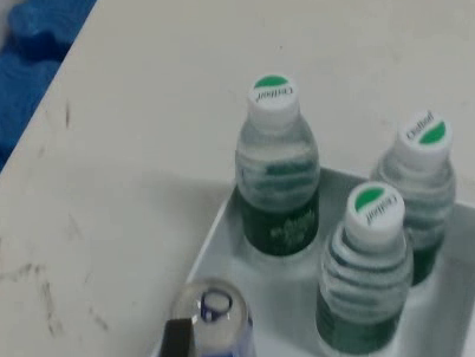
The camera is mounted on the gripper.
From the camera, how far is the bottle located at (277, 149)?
Along the camera's viewing axis, the bottle located at (277, 149) is 18.3in out.
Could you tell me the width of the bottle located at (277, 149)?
Width-wise, the bottle located at (277, 149) comes in at 2.2in.
